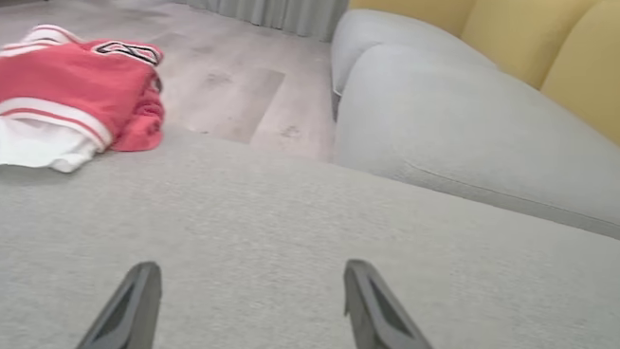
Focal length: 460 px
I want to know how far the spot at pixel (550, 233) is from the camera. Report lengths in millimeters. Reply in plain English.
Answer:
The range from the camera to the spot at pixel (550, 233) is 455 mm.
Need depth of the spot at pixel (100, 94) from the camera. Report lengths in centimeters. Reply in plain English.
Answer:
Seen from the camera, the spot at pixel (100, 94) lies at a depth of 38.1 cm.
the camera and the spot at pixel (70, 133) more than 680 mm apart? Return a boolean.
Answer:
false
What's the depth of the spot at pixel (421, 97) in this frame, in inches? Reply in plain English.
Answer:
In camera coordinates, the spot at pixel (421, 97) has a depth of 37.7 in.
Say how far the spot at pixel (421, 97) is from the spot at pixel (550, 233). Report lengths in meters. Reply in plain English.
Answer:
The spot at pixel (421, 97) and the spot at pixel (550, 233) are 0.541 m apart.
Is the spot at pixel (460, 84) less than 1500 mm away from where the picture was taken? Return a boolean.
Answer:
true
